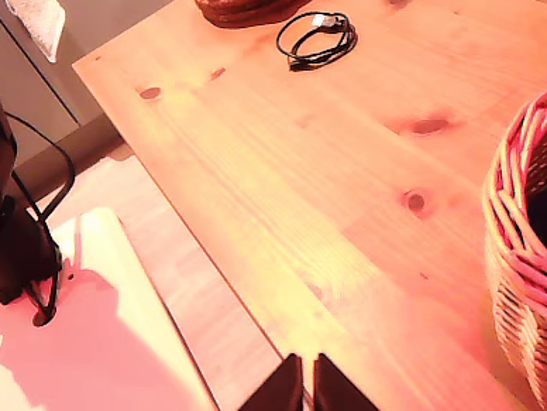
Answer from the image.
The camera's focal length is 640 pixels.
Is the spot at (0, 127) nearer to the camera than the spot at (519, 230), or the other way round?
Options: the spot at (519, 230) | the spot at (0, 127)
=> the spot at (519, 230)
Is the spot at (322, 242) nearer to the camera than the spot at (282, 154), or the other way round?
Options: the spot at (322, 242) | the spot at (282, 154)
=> the spot at (322, 242)
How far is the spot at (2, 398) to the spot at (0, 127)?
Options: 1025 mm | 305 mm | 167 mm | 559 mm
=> 305 mm
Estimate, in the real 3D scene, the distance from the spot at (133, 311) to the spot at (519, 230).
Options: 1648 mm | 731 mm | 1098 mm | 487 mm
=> 487 mm
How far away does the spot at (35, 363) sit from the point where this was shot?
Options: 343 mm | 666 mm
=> 666 mm
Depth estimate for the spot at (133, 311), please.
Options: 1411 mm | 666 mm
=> 666 mm
